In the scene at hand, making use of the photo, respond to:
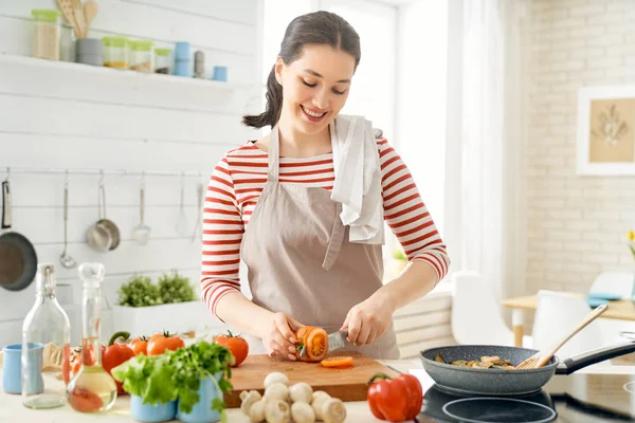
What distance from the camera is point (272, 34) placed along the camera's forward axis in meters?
4.77

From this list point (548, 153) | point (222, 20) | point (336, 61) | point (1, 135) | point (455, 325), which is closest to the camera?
point (336, 61)

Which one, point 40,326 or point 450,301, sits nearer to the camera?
point 40,326

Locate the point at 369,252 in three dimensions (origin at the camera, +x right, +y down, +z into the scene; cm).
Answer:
(14, 11, 219)

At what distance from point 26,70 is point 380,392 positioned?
2.51 m

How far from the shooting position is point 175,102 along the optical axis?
13.0 feet

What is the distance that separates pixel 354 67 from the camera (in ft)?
6.82

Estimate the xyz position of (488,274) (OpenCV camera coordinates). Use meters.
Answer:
(1.20, 0.44, 5.82)

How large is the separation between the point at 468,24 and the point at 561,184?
4.67 feet

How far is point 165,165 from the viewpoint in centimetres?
395

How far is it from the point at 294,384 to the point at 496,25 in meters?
4.74

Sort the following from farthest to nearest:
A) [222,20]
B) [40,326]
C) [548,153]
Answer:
[548,153]
[222,20]
[40,326]

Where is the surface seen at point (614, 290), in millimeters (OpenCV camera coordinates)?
(1928, 512, 5391)

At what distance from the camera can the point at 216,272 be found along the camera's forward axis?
2.13 metres

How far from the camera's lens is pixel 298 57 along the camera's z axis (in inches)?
80.9

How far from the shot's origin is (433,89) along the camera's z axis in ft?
18.5

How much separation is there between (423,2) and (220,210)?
3902 mm

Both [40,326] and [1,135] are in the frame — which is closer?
[40,326]

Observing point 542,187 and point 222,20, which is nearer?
point 222,20

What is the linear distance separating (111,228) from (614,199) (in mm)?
3807

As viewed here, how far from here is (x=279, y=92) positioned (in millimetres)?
2281

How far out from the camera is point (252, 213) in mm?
2141

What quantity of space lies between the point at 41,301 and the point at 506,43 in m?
4.93
